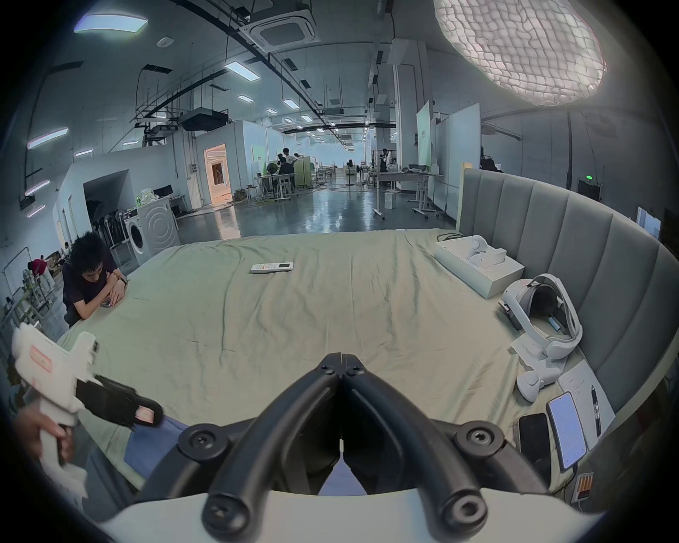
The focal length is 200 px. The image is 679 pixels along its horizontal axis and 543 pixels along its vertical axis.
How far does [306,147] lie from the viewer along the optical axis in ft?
19.74

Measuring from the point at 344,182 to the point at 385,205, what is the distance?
302.2 cm

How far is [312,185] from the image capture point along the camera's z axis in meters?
6.25

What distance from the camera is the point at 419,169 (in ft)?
9.77

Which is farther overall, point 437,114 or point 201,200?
point 201,200

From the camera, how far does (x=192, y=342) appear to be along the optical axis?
0.40m

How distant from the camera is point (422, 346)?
380 millimetres

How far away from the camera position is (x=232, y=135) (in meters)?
5.35

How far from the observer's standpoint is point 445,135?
8.947 ft

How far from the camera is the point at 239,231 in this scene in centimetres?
316.9

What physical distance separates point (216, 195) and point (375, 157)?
5853 millimetres

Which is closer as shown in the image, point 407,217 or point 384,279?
point 384,279

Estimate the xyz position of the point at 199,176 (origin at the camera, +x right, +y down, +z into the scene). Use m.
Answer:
(-5.228, -3.579, 5.817)

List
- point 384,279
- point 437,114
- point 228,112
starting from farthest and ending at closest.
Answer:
point 228,112 → point 437,114 → point 384,279

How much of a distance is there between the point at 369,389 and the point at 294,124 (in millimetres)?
8085

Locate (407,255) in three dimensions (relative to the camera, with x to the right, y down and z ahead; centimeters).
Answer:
(26.4, -6.3, 75.0)

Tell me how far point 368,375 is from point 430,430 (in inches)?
1.44

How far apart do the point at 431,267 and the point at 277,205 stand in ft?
15.66

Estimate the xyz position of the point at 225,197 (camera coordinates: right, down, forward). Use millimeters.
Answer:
(-4210, -2743, 6353)

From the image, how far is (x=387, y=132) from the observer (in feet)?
18.43

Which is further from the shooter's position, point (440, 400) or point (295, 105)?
point (295, 105)

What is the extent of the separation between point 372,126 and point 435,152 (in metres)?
3.54

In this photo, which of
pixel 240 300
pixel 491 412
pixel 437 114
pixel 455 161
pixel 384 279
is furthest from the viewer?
pixel 437 114
